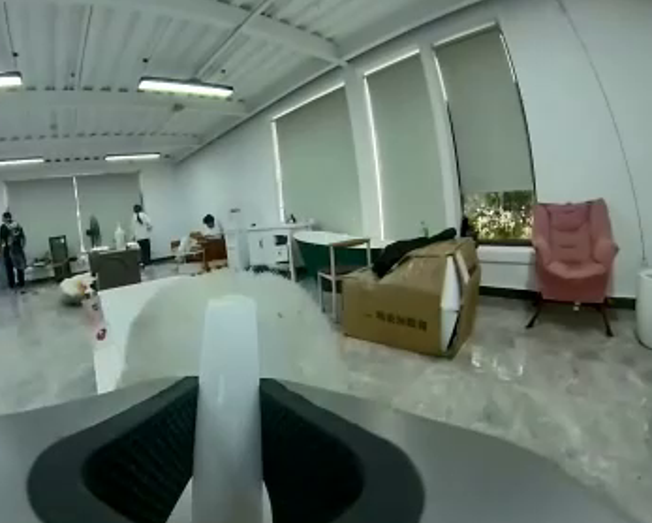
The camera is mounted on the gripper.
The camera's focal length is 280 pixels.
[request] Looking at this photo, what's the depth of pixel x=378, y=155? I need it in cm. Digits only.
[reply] 340.6
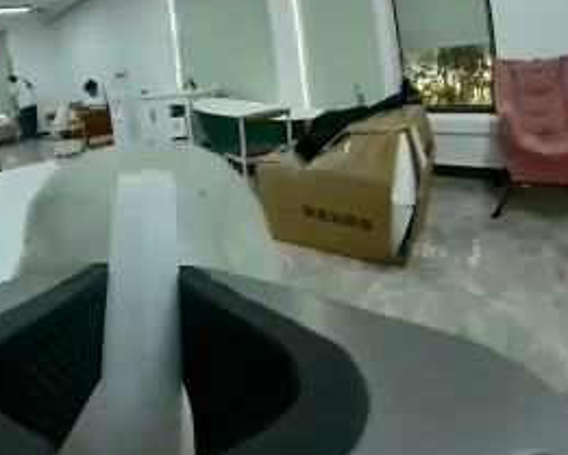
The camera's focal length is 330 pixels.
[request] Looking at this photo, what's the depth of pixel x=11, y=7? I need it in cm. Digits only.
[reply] 286.3
